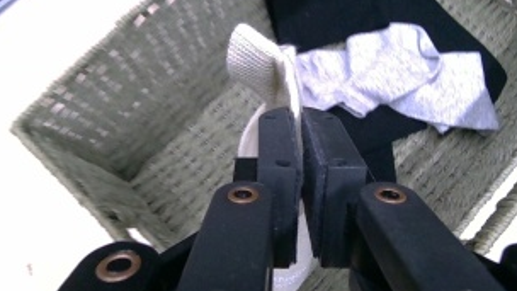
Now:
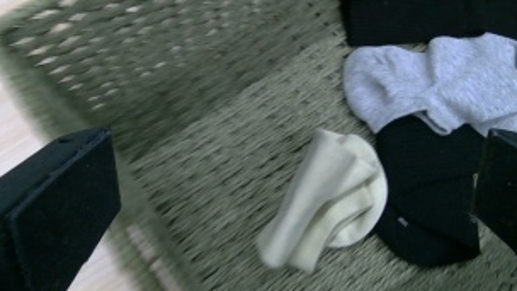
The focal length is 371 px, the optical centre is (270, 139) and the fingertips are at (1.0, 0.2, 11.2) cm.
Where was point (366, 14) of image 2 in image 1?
[291, 28]
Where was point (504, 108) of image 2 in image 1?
[404, 88]
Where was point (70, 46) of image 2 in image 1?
[68, 114]
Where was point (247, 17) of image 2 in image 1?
[197, 52]
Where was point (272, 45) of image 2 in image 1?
[222, 67]
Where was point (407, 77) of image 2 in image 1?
[328, 76]
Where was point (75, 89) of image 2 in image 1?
[79, 139]
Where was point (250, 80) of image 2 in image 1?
[209, 100]
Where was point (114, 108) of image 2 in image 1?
[111, 142]
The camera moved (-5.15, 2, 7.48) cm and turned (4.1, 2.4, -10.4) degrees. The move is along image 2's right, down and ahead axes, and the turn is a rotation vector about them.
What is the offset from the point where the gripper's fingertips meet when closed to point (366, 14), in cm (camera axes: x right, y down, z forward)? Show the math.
Same point in image 1: (291, 28)
Lens distortion: small
Without the rotation = (291, 28) rotated by (-4.1, -2.4, 10.4) degrees = (292, 61)
Disparity in x = 292 - 366 = -74 px
Pixels from centre = 292 - 270 = 22 px
Depth = (focal length * move right - pixels from centre * move ahead) / disparity = (371 * (-5.15) - 22 * 7.48) / (-74) = (-1910.65 - 164.56) / (-74) = -2075.21 / (-74) = 28.0 cm
Right of the camera = (x - centre x) * depth / focal length = (366 - 270) * 28.0 / 371 = 7.2 cm
Down from the camera = (y - centre y) * depth / focal length = (14 - 139) * 28.0 / 371 = -9.4 cm
Offset = (right, down, depth) - fingertips = (7.2, -9.4, 28.0) - (1.0, 0.2, 11.2) = (6.2, -9.6, 16.8) cm
Between the fingers? no
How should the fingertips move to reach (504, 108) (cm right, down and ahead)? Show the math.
Same point in image 1: (404, 88)
Lens distortion: small
Without the rotation = (404, 88) rotated by (-4.1, -2.4, 10.4) degrees = (391, 138)
Disparity in x = 391 - 504 = -113 px
Pixels from centre = 391 - 270 = 121 px
Depth = (focal length * move right - pixels from centre * move ahead) / disparity = (371 * (-5.15) - 121 * 7.48) / (-113) = (-1910.65 - 905.08) / (-113) = -2815.73 / (-113) = 24.9 cm
Right of the camera: about 15.8 cm
Down from the camera: about -2.2 cm
Offset = (right, down, depth) - fingertips = (15.8, -2.2, 24.9) - (1.0, 0.2, 11.2) = (14.8, -2.4, 13.7) cm
Between the fingers? no
